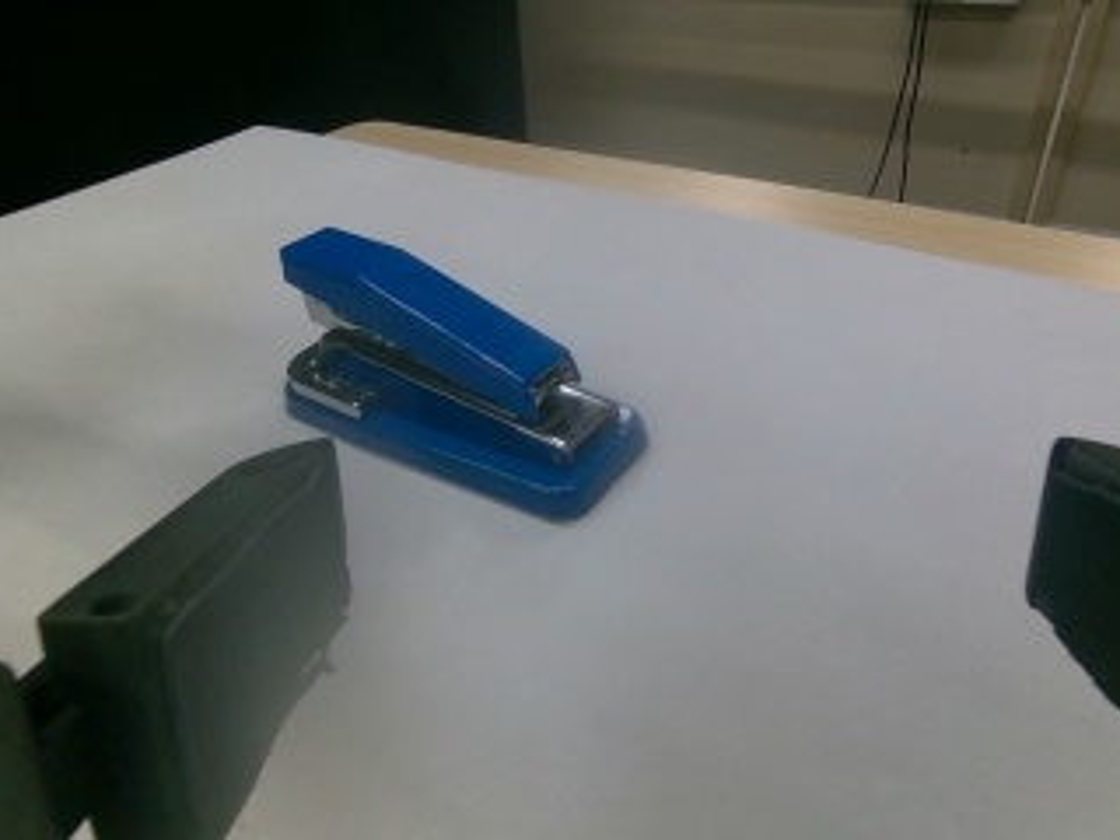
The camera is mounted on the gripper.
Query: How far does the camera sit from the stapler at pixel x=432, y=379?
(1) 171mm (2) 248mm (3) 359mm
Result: 2
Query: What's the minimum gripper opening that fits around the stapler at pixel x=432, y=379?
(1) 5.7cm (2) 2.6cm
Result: 1
